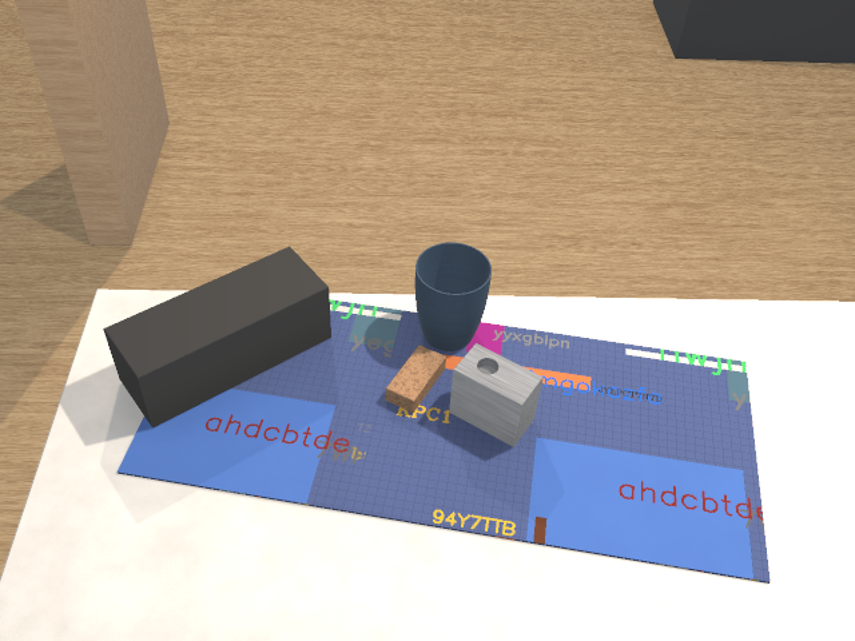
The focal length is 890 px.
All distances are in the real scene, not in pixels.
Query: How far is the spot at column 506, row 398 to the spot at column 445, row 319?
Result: approximately 109 mm
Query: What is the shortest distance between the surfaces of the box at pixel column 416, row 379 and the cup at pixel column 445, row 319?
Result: approximately 14 mm
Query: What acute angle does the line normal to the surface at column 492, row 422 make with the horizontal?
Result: approximately 0 deg
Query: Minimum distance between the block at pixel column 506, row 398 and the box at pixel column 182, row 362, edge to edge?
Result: approximately 144 mm
